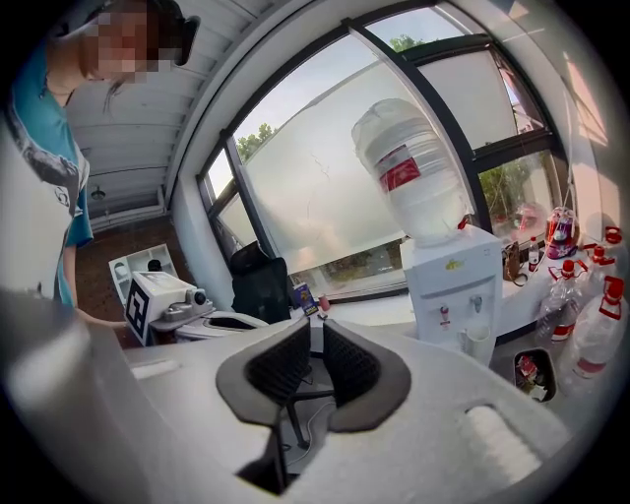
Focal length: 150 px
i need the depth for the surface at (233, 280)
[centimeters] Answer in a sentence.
The distance from the camera to the surface at (233, 280) is 110.5cm.
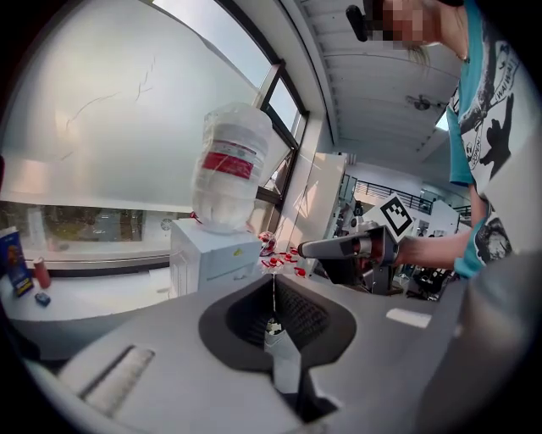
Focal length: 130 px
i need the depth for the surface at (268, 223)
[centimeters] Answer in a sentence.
The distance from the camera to the surface at (268, 223) is 184.7cm.
